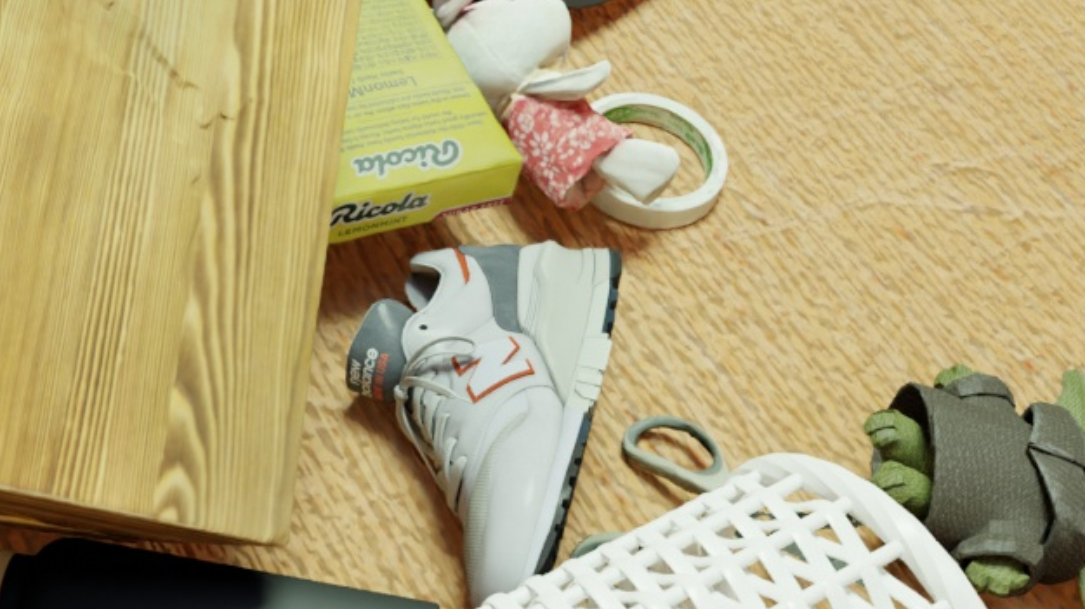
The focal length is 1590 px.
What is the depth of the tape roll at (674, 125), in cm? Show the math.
Edge pixels: (598, 192), (721, 191)
True size ≈ 7.2 cm
Apparent size = √((721 - 598)² + (192 - 191)²) = 123 px
Depth = focal length × true size / apparent size = 1590 × 7.2 / 123 = 93.1 cm
